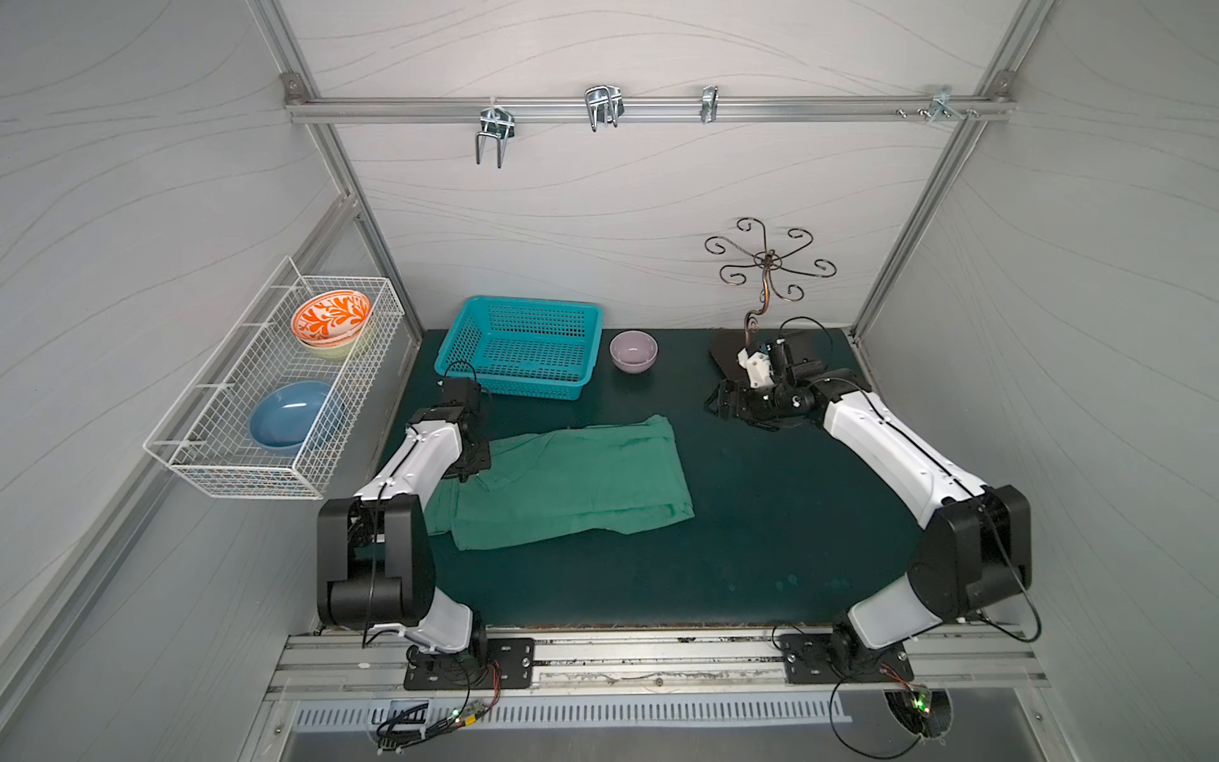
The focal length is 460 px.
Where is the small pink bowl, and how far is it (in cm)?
(633, 351), 114.5 cm
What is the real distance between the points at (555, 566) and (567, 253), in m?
0.676
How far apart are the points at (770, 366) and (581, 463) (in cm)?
44.0
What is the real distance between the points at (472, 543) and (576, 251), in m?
0.673
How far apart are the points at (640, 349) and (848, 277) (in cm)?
54.7
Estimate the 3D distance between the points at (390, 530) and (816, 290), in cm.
107.2
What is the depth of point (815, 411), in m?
0.618
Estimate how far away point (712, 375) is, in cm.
116.6
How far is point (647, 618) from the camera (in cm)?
79.4
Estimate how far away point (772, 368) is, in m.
0.708
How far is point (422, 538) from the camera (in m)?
0.469
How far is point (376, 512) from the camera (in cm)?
47.4
